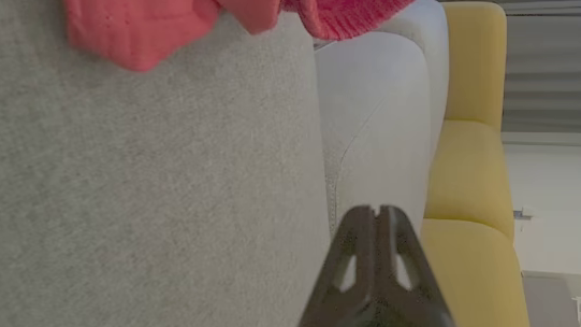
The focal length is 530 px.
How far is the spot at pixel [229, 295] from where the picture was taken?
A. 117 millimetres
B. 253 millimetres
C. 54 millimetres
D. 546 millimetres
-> B. 253 millimetres
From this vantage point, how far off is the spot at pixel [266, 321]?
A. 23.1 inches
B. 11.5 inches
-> B. 11.5 inches
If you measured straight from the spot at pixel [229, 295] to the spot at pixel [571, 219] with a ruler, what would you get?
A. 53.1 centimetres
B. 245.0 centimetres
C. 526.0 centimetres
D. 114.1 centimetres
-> B. 245.0 centimetres
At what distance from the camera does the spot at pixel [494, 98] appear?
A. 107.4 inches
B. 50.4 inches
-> A. 107.4 inches
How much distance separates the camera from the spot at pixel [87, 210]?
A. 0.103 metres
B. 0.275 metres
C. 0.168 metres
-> C. 0.168 metres
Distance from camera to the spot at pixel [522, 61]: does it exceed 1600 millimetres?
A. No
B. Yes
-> B. Yes
